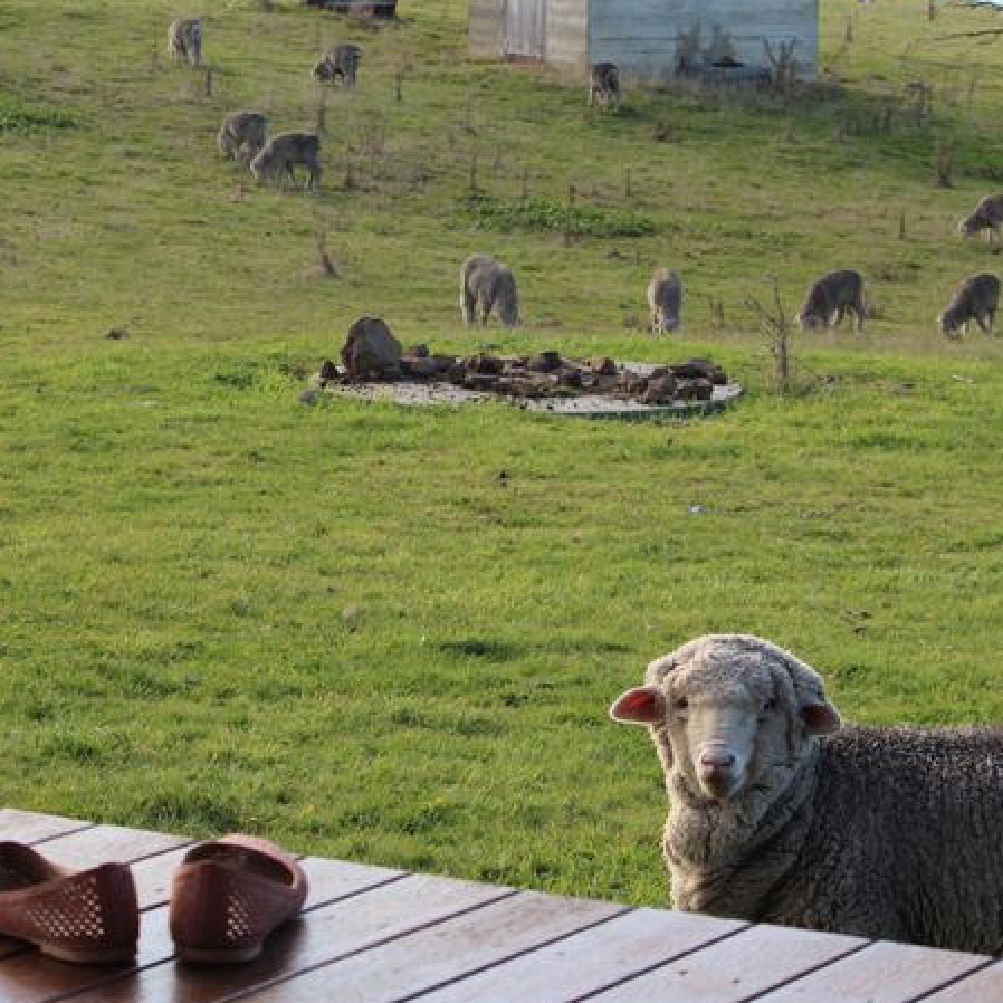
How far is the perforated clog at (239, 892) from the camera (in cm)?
252.1
